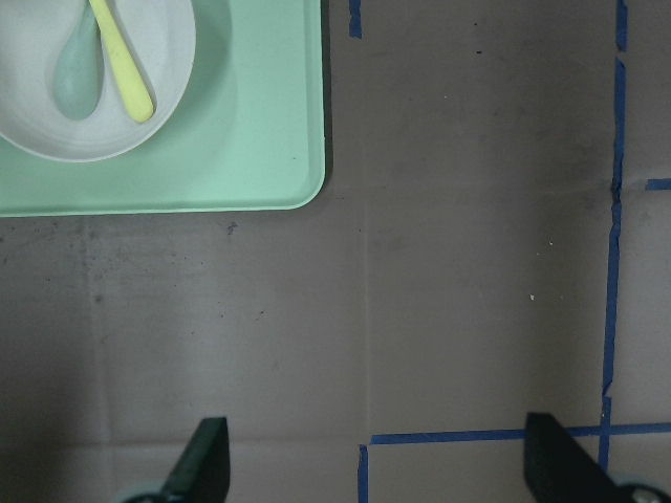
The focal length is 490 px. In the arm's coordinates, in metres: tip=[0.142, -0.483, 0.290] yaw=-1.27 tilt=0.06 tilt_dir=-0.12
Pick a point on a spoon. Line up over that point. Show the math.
Spoon: at (78, 78)
Going straight down, the gripper lands at: (344, 296)
Error right in the picture ~ -0.226 m
Error up in the picture ~ 0.200 m
Picture right, in the arm's axes = (cos(yaw), sin(yaw)) = (cos(-1.27), sin(-1.27)) = (0.296, -0.955)
Picture up, in the arm's axes = (-sin(yaw), cos(yaw)) = (0.955, 0.296)
Move = error right * picture right + error up * picture up = -0.226 * (0.296, -0.955) + 0.200 * (0.955, 0.296) = (0.124, 0.275) m
Target = tip + move = (0.142, -0.483) + (0.124, 0.275) = (0.266, -0.208) m
Length of the move = sqrt(0.124**2 + 0.275**2) = 0.302 m
Lined up already (within 0.02 m)? 0.302 >= 0.02, so no
